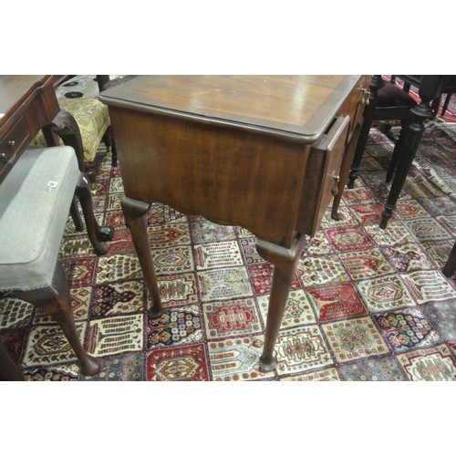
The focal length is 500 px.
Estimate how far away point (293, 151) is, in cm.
101.1
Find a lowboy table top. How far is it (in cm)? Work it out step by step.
Position in the image: (242, 100)
Opposite edges: (101, 95), (340, 104)
Span in pixels = sqrt((340 - 101)^2 + (104 - 95)^2) = 239 px
Real span: about 53.9 cm
Distance from the camera = focal length * real span / span in pixels = 500 * 53.9 / 239 = 112.8 cm
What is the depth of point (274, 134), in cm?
99.6
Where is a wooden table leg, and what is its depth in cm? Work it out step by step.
Position in the image: (278, 291)
Opposite edges: (267, 371), (300, 234)
Span in pixels = sqrt((300 - 267)^2 + (371 - 234)^2) = 141 px
Real span: about 34.4 cm
Distance from the camera = focal length * real span / span in pixels = 500 * 34.4 / 141 = 122.0 cm
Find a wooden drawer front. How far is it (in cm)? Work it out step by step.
Position in the image: (322, 176)
Opposite edges: (305, 233), (341, 117)
Span in pixels = sqrt((341 - 305)^2 + (233 - 117)^2) = 121 px
Real span: about 26.4 cm
Distance from the camera = focal length * real span / span in pixels = 500 * 26.4 / 121 = 109.1 cm
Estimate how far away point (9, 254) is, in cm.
115.9
